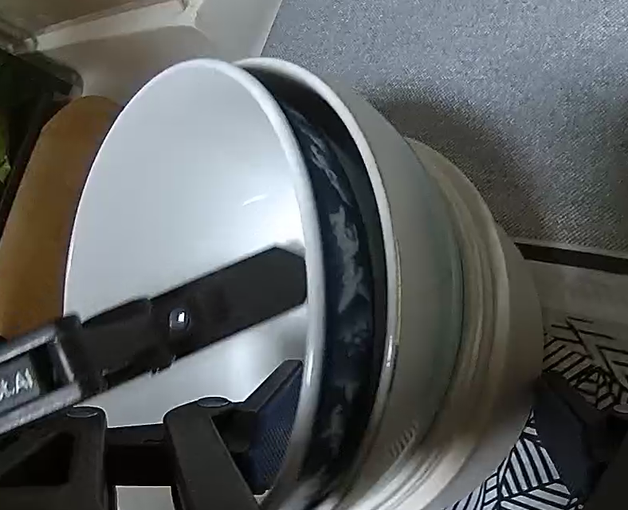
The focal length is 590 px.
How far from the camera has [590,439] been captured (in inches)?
3.55

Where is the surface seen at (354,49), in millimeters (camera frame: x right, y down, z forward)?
(16, -92, 257)

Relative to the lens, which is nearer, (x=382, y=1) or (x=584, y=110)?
(x=584, y=110)

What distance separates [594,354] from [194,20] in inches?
9.80

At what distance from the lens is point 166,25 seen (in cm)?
30.6

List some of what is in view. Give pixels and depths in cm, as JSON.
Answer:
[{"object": "white inner bowl", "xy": [190, 221], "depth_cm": 17.7}, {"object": "black-and-white striped dish", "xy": [532, 470], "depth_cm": 15.2}]

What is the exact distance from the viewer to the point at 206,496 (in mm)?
72

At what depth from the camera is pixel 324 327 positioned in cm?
9.9

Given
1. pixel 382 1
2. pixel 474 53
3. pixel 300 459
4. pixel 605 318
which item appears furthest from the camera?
pixel 382 1

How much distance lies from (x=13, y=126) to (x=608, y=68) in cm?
53.7

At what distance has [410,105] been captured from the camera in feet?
0.729

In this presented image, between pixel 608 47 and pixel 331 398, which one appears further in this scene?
pixel 608 47

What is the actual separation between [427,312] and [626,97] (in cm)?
10.6

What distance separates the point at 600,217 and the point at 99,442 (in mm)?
144

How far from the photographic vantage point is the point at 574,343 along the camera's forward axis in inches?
6.22

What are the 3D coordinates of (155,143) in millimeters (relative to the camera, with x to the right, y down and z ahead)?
(-45, -30, 161)

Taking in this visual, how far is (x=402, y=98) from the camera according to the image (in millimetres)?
227

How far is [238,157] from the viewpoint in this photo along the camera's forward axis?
164 millimetres
